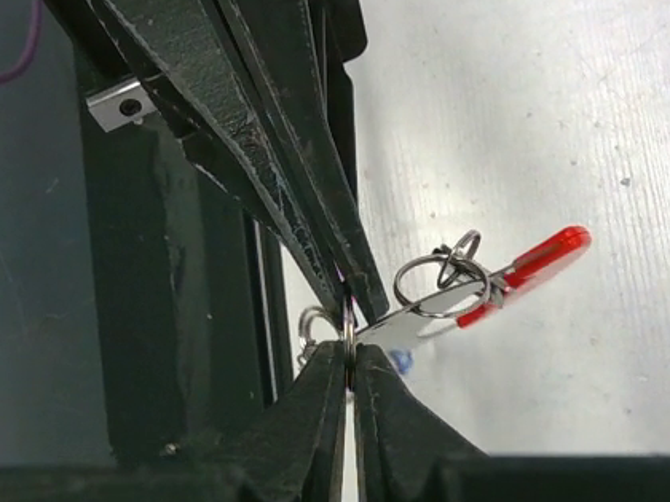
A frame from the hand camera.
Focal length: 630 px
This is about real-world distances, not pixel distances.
Q1. Quick check: how far is the spot at (547, 149) from the spot at (455, 349)? Reply in plain English.
A1. I get 5.3in.

Q2. Estimate the real-world distance between the spot at (106, 255) and the spot at (99, 15). Reply in plain English.
A2. Roughly 14.5in in a straight line.

Q3. I want to know how far the spot at (552, 149) is from the spot at (102, 247). Reply in plain English.
A3. I'd say 13.1in.

Q4. Is the spot at (106, 255) more than 10in from where the picture was taken?
A4. Yes.

Q5. In this picture, how far from the camera is the spot at (552, 149)? Reply in plain English.
A5. 14.6in, roughly.

